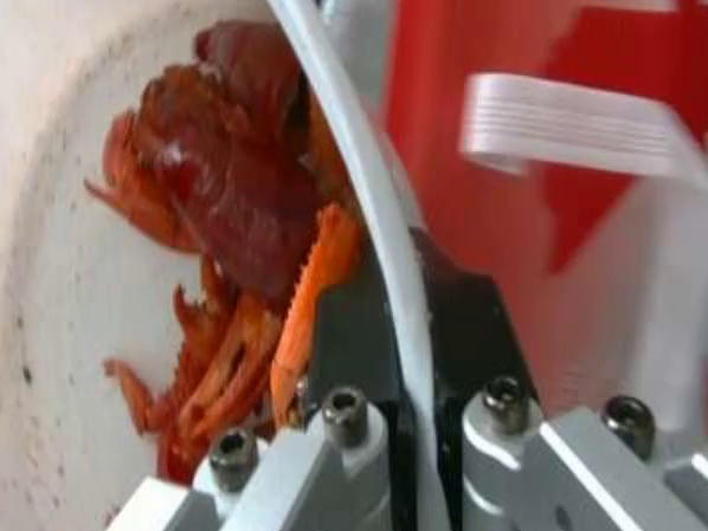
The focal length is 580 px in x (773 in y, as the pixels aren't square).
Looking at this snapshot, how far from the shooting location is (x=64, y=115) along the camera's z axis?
0.224m

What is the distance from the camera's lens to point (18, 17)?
20.7cm

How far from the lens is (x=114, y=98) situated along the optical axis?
0.214 m

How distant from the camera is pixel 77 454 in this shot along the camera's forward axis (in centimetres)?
23.4

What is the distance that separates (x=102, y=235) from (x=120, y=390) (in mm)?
46

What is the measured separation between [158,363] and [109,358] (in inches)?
0.80

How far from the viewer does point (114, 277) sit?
226mm

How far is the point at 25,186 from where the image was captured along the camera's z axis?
231mm

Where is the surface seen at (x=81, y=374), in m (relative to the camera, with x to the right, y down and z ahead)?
(-0.109, 0.032, 0.233)

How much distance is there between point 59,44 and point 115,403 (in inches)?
4.16

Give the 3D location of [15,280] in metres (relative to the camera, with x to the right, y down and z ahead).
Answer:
(-0.139, 0.005, 0.237)

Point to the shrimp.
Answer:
(238, 183)

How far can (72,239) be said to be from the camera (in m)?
0.229

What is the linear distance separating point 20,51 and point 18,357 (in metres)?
0.094

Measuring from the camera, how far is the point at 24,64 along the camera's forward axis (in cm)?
21.6
